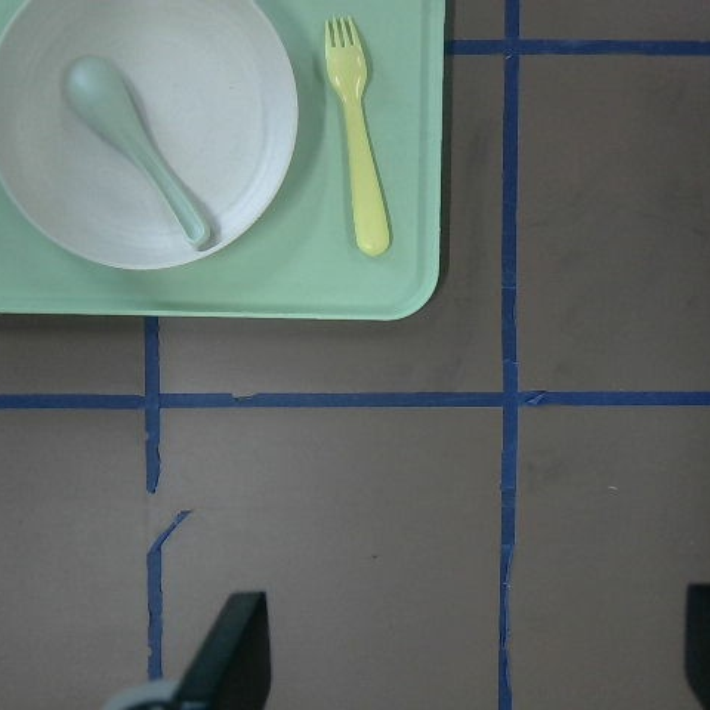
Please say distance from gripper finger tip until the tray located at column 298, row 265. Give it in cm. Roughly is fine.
Distance is 34 centimetres.
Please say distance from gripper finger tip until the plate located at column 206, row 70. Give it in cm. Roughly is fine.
Distance is 42 centimetres.
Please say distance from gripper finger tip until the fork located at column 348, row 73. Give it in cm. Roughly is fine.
Distance is 39 centimetres.
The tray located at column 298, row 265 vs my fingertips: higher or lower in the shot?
In the shot, the tray located at column 298, row 265 appears higher than the fingertips.
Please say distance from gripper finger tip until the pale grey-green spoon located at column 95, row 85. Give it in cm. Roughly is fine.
Distance is 44 centimetres.
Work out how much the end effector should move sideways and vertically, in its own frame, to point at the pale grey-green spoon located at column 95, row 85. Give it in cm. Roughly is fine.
It's 23 centimetres to the left and 21 centimetres up.
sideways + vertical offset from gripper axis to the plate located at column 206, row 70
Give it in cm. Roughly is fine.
The sideways and vertical offset from the gripper's axis to the plate located at column 206, row 70 is 16 centimetres to the left and 22 centimetres up.
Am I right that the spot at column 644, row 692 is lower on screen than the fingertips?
Yes.
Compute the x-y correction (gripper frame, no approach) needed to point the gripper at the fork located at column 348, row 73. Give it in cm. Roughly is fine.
The sideways and vertical offset from the gripper's axis to the fork located at column 348, row 73 is 6 centimetres to the left and 21 centimetres up.
